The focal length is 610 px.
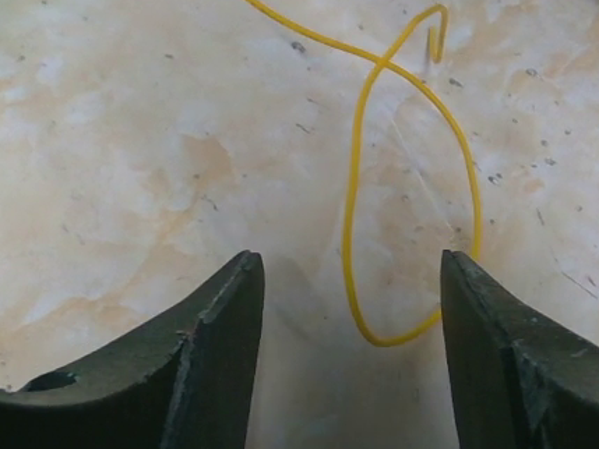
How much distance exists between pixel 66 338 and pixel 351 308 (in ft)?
0.236

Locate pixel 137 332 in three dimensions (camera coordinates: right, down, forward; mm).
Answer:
(-26, 17, 100)

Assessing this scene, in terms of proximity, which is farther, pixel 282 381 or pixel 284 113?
pixel 284 113

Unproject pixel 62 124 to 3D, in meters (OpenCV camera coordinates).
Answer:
(-0.073, -0.031, 0.192)

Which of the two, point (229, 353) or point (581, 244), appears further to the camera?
point (581, 244)

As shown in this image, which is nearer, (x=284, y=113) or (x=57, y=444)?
(x=57, y=444)

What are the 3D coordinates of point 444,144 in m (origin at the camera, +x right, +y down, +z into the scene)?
(0.047, -0.026, 0.190)

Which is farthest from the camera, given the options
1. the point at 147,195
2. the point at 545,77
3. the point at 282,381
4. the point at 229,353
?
the point at 545,77

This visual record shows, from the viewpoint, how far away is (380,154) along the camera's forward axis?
18.7cm

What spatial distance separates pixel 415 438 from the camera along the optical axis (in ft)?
0.471

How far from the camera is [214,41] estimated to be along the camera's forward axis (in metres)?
0.213

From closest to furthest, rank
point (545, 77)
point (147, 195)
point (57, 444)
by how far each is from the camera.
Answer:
point (57, 444)
point (147, 195)
point (545, 77)

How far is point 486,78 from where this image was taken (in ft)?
0.672

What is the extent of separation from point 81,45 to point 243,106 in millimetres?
63

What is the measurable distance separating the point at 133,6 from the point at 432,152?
0.400 feet

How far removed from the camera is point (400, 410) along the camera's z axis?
147mm

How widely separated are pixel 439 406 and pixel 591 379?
7.7 centimetres

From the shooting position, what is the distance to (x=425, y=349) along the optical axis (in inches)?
6.10

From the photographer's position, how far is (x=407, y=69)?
0.679ft

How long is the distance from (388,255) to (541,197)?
5.3cm

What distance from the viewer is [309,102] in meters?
0.198

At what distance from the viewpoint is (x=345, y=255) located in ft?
0.554
